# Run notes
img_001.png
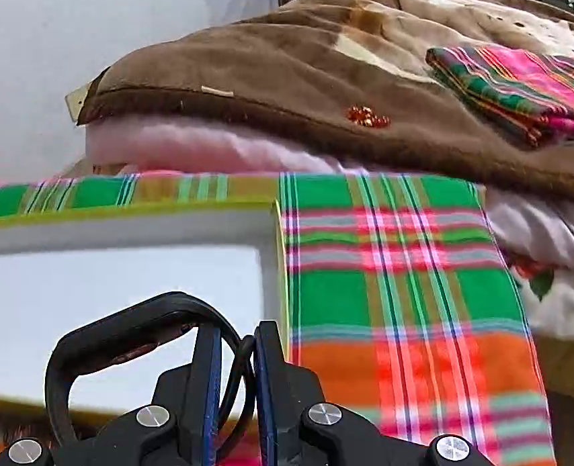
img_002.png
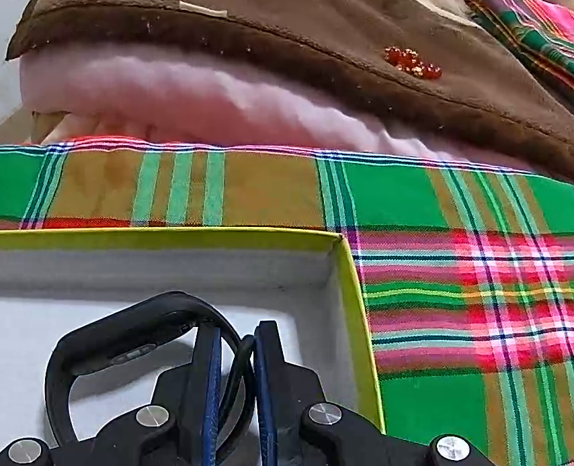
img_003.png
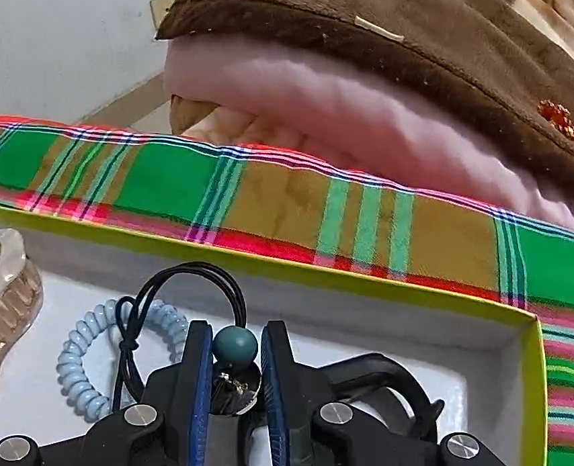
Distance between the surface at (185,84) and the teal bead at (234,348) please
about 0.318 m
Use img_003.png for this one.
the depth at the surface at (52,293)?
about 0.159 m
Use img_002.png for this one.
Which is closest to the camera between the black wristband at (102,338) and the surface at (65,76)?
the black wristband at (102,338)
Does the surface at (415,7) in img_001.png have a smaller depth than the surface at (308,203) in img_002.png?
nope
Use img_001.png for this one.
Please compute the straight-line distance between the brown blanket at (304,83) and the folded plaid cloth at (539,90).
about 0.382 m
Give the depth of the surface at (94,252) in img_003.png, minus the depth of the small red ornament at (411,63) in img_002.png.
-0.178 m
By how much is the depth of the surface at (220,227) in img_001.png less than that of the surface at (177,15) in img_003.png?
0.059 m
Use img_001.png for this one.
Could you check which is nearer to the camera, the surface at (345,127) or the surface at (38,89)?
the surface at (345,127)
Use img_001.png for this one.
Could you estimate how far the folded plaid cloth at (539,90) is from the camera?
about 0.537 m
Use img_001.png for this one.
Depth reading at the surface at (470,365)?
about 0.215 m
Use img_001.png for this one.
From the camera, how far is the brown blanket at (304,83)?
about 0.510 m
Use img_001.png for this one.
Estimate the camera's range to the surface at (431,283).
about 0.262 m
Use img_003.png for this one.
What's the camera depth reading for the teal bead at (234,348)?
about 0.113 m
